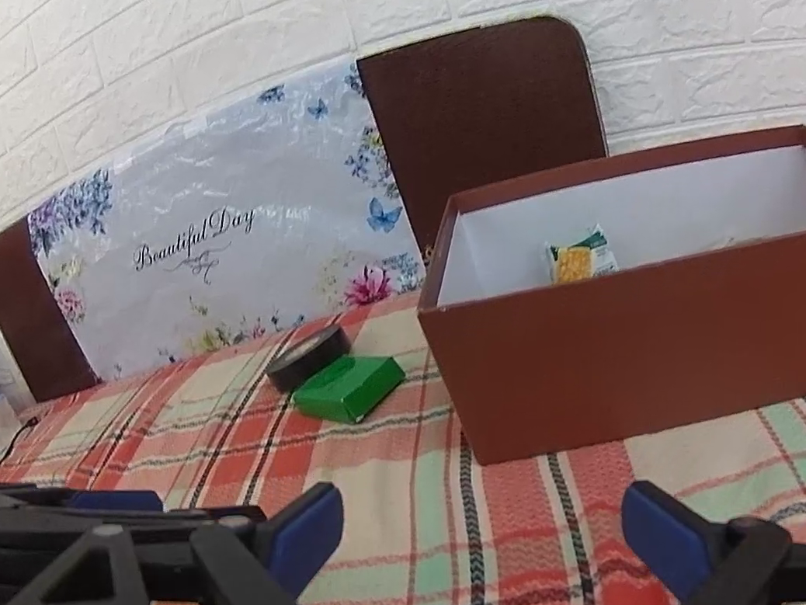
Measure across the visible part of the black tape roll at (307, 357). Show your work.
Actual span ≈ 7.1 cm
Edge pixels: (271, 384), (344, 332)
Span in pixels = √((344 - 271)² + (384 - 332)²) = 90 px
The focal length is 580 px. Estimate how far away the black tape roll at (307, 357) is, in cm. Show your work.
Depth = focal length · actual span / span in pixels = 580 · 7.1 / 90 = 45.8 cm
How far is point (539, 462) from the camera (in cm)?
30.2
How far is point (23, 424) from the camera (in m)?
0.567
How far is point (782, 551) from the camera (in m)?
0.080
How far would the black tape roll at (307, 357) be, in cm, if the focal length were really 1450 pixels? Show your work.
Depth = focal length · actual span / span in pixels = 1450 · 7.1 / 90 = 114.4 cm
